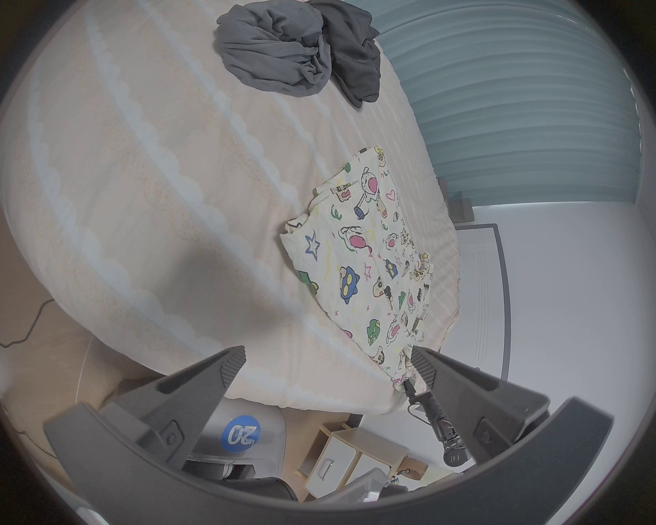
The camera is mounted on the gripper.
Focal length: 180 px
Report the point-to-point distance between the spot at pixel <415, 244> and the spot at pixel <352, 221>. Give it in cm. 38.1
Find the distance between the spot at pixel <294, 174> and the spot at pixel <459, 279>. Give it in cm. 114.5
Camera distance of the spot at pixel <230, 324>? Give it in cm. 12.9
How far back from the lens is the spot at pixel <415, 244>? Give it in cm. 51.8
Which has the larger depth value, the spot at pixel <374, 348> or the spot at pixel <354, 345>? spot at pixel <374, 348>
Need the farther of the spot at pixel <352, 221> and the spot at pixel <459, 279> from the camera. spot at pixel <459, 279>
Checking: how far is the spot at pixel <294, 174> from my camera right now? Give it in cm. 17.9
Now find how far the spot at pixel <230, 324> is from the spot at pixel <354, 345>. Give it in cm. 18.6
